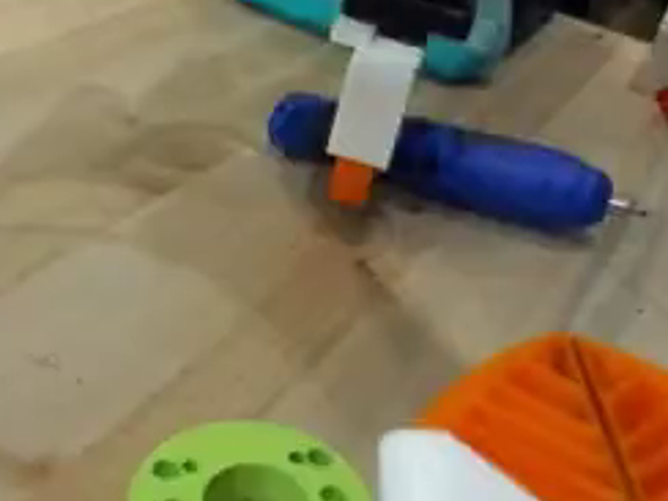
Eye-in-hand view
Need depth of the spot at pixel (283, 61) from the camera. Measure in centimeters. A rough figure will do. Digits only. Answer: 69
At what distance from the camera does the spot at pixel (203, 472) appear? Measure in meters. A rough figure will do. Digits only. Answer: 0.35
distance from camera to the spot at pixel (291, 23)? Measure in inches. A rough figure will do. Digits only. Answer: 30
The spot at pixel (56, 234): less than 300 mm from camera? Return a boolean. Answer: False
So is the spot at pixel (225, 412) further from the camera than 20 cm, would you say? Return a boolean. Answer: True
